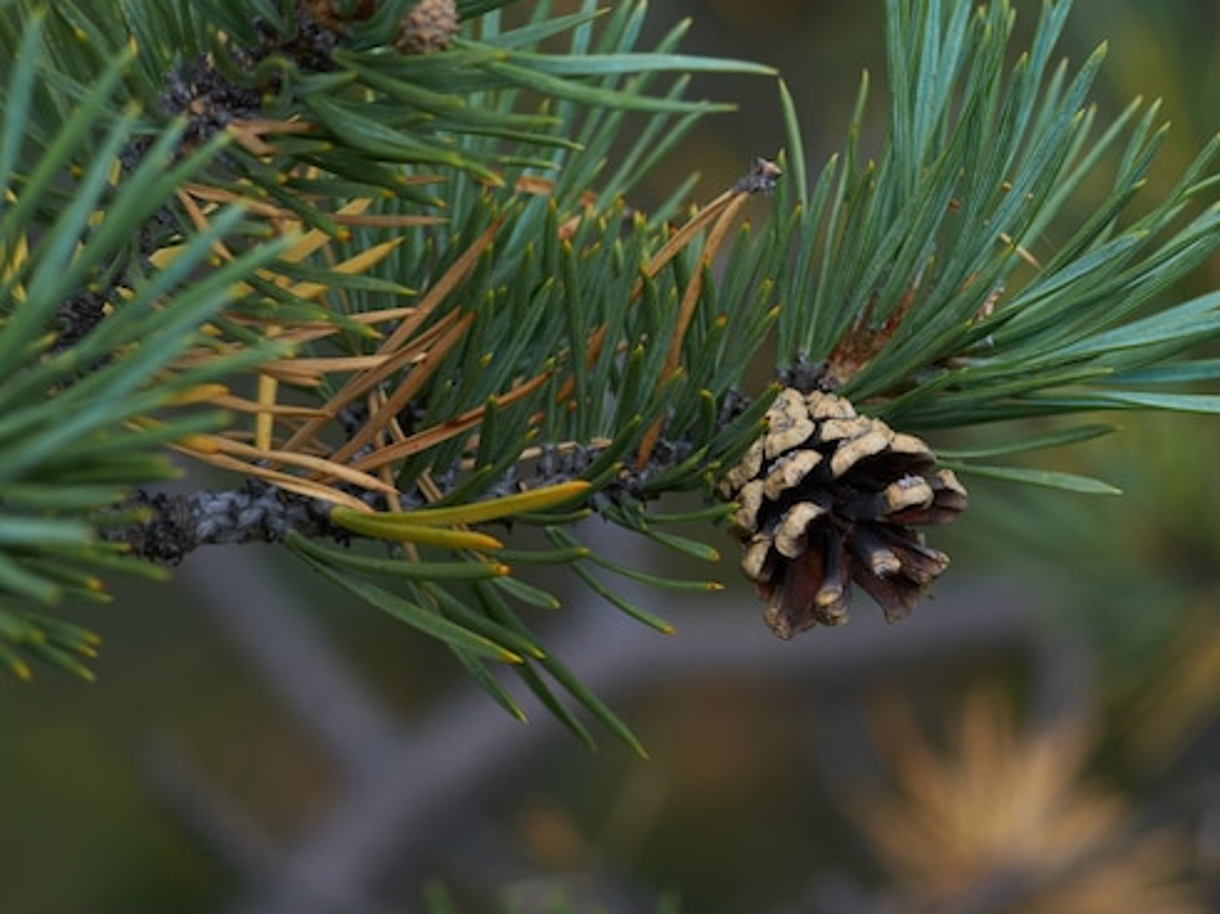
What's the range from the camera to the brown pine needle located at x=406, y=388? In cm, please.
52.2
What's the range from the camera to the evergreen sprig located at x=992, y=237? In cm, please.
53.2
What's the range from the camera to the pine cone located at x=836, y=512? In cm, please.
51.3
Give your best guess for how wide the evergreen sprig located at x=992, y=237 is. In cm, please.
7.8
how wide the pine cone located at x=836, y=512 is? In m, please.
0.042
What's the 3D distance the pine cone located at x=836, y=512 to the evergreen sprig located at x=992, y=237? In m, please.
0.057
